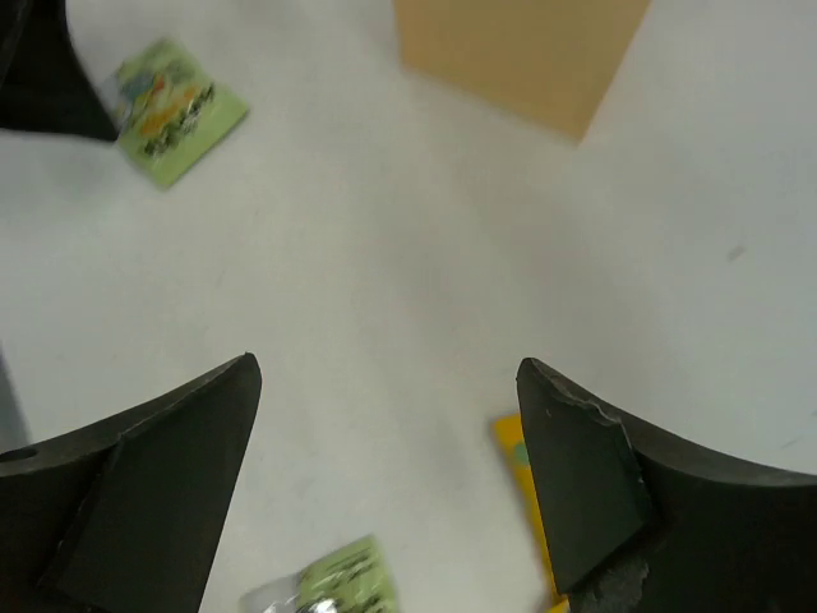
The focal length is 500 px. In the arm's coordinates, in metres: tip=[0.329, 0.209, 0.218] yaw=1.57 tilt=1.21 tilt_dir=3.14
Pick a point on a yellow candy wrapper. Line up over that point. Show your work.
Yellow candy wrapper: pixel (515, 447)
Where the gripper would land: (393, 429)
Offset right in the picture: about 0.077 m
Offset up in the picture: about -0.012 m
Picture right, in the arm's axes = (cos(yaw), sin(yaw)) = (cos(1.57), sin(1.57)) = (0.001, 1.000)
Picture up, in the arm's axes = (-sin(yaw), cos(yaw)) = (-1.000, 0.001)
Move = offset right * picture right + offset up * picture up = 0.077 * (0.001, 1.000) + (-0.012) * (-1.000, 0.001) = (0.012, 0.077) m
Target = tip + move = (0.329, 0.209) + (0.012, 0.077) = (0.341, 0.286) m
Length of the move = sqrt(0.012^2 + 0.077^2) = 0.078 m
Lined up already (within 0.02 m)? 0.078 >= 0.02, so no
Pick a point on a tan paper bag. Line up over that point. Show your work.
Tan paper bag: pixel (522, 52)
Where the gripper would land: (393, 429)
Offset right in the picture: about 0.073 m
Offset up in the picture: about 0.209 m
Picture right, in the arm's axes = (cos(yaw), sin(yaw)) = (cos(1.57), sin(1.57)) = (0.001, 1.000)
Picture up, in the arm's axes = (-sin(yaw), cos(yaw)) = (-1.000, 0.001)
Move = offset right * picture right + offset up * picture up = 0.073 * (0.001, 1.000) + 0.209 * (-1.000, 0.001) = (-0.209, 0.073) m
Target = tip + move = (0.329, 0.209) + (-0.209, 0.073) = (0.120, 0.282) m
Length of the move = sqrt((-0.209)^2 + 0.073^2) = 0.221 m
Lined up already (within 0.02 m)? 0.221 >= 0.02, so no
